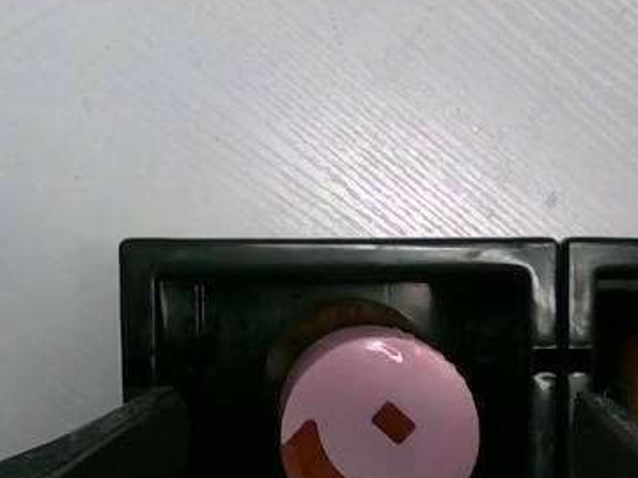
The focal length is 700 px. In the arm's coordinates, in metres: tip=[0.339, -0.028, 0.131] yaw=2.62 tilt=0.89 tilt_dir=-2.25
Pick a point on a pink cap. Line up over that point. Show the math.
Pink cap: at (381, 431)
Going straight down, the gripper lands at: (368, 398)
Offset right in the picture ≈ 0.003 m
Offset up in the picture ≈ -0.007 m
Picture right, in the arm's axes = (cos(yaw), sin(yaw)) = (cos(2.62), sin(2.62)) = (-0.867, 0.498)
Picture up, in the arm's axes = (-sin(yaw), cos(yaw)) = (-0.498, -0.867)
Move = offset right × picture right + offset up × picture up = 0.003 × (-0.867, 0.498) + (-0.007) × (-0.498, -0.867) = (0.001, 0.008) m
New position = tip + move = (0.339, -0.028) + (0.001, 0.008) = (0.340, -0.020) m
Length of the move = √(0.001² + 0.008²) = 0.008 m
Lined up to begin with (within 0.02 m)? 0.008 < 0.02, so yes
